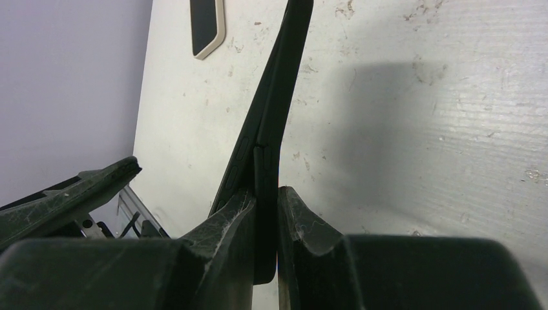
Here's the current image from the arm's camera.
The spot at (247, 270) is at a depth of 0.094 metres.
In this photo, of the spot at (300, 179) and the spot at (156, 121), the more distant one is the spot at (156, 121).
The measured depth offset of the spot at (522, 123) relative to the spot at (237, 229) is 0.068 metres.
